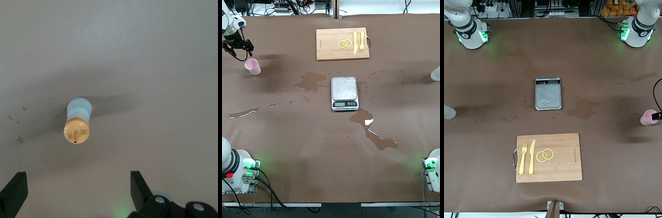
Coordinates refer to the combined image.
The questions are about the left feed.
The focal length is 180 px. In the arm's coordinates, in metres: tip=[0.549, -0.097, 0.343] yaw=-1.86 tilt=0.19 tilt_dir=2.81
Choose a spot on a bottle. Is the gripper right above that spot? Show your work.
Bottle: pixel (77, 119)
Where the gripper would land: (86, 93)
Offset right in the image ≈ -0.016 m
Offset up in the image ≈ -0.024 m
Image right, in the arm's axes = (cos(yaw), sin(yaw)) = (cos(-1.86), sin(-1.86)) = (-0.285, -0.958)
Image up, in the arm's axes = (-sin(yaw), cos(yaw)) = (0.958, -0.285)
Move = offset right × image right + offset up × image up = -0.016 × (-0.285, -0.958) + (-0.024) × (0.958, -0.285) = (-0.018, 0.022) m
Goal = tip + move = (0.549, -0.097) + (-0.018, 0.022) = (0.531, -0.075) m
Distance to move = √((-0.018)² + 0.022²) = 0.028 m
Lined up (within 0.02 m)? 0.028 ≥ 0.02, so no
